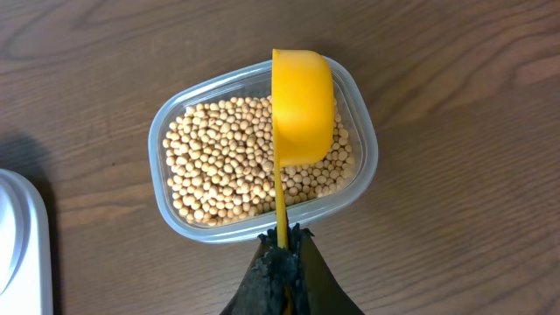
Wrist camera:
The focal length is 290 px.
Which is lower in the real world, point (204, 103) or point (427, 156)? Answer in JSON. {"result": "point (427, 156)"}
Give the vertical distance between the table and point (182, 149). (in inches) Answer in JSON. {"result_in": 2.6}
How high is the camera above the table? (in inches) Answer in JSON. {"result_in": 10.3}
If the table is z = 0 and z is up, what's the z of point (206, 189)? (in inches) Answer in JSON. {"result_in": 2.6}
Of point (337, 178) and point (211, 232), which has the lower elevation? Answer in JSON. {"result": "point (337, 178)"}
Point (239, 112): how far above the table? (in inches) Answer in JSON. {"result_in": 2.1}
